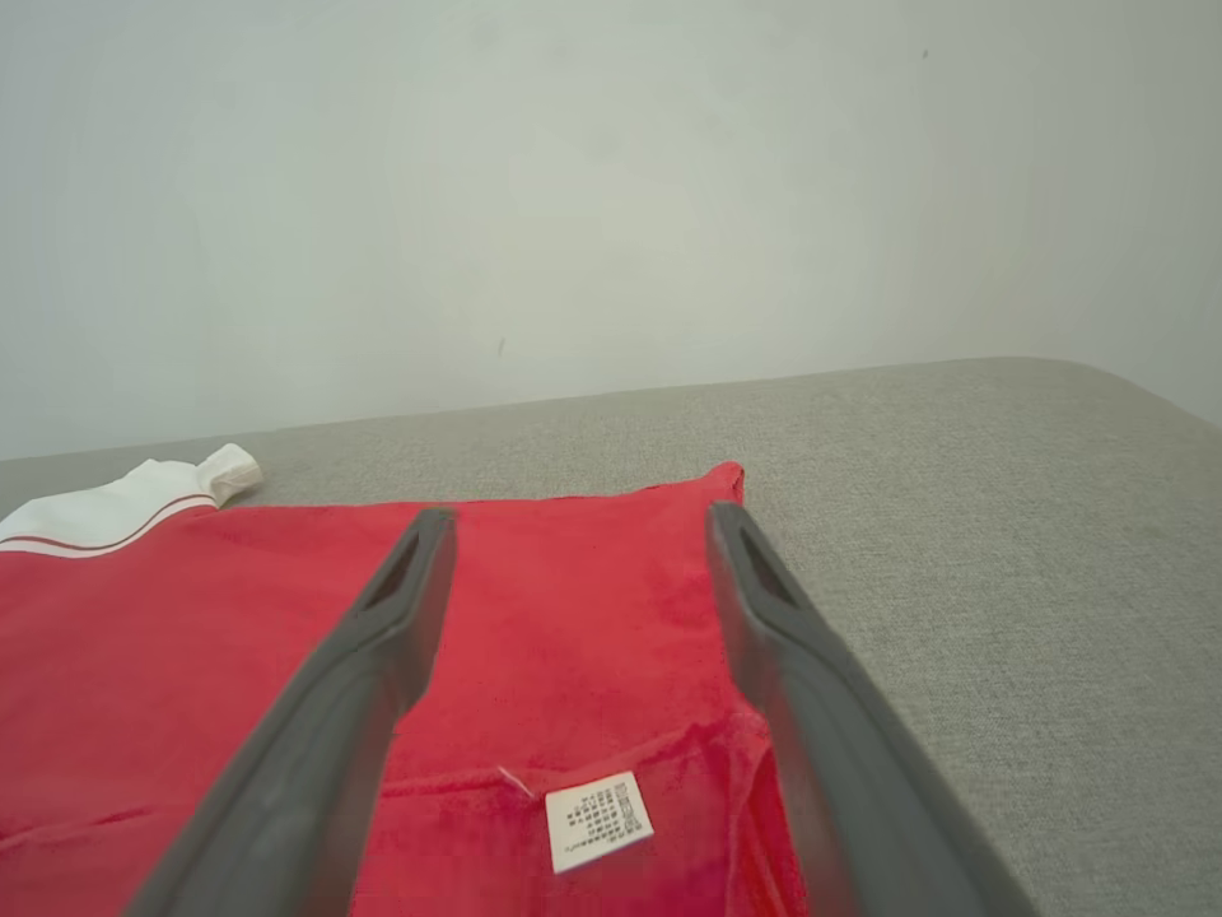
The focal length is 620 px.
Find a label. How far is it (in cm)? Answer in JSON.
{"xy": [600, 819], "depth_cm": 16.6}
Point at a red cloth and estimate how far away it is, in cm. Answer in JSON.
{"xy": [171, 662], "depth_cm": 23.9}
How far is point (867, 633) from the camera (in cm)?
22.5
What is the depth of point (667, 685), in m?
0.208
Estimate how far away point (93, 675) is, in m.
0.236
